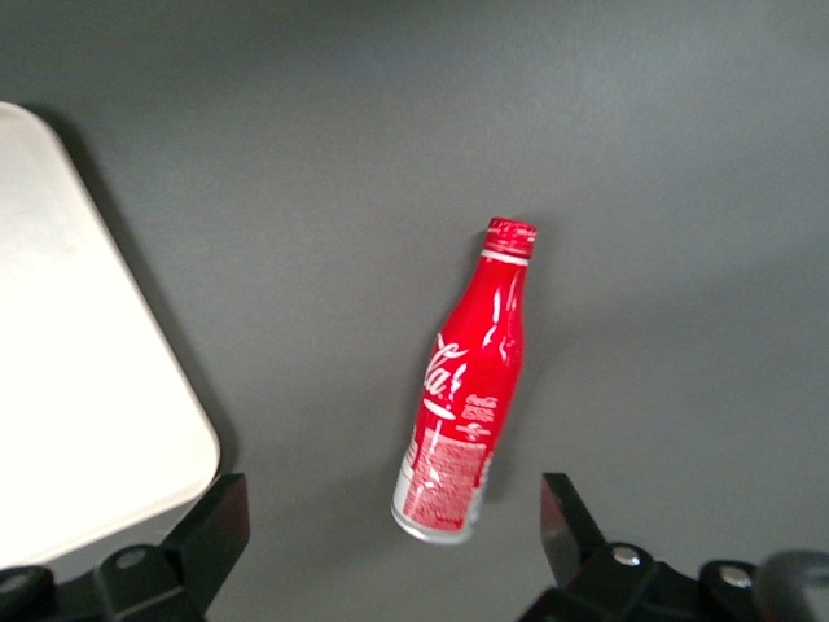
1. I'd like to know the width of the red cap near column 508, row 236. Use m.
0.018 m
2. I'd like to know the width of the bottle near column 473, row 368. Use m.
0.050 m
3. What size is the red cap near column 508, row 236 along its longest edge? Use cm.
2.6 cm
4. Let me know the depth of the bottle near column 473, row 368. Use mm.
267 mm
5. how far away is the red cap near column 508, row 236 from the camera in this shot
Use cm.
26.9 cm
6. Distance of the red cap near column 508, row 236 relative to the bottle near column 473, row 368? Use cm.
7.4 cm
